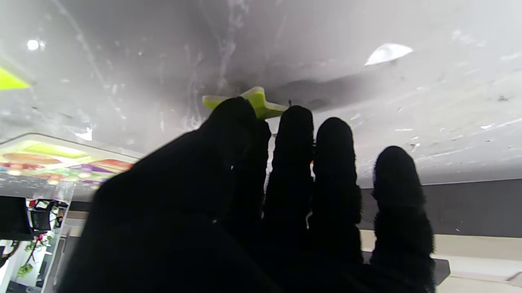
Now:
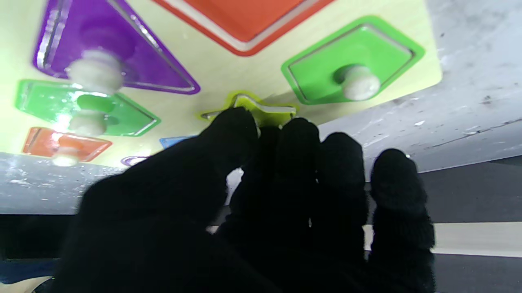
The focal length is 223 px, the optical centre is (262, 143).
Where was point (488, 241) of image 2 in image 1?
hidden
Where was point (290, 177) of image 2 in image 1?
moved
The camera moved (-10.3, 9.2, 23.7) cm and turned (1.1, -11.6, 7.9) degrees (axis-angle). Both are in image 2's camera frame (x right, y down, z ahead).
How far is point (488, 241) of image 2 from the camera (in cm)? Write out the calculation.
Match in image 1: hidden, so can't triangulate
Depth ≈ 26.3 cm
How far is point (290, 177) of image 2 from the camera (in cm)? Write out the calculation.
Match in image 1: it moved, so can't triangulate
Depth ≈ 10.1 cm
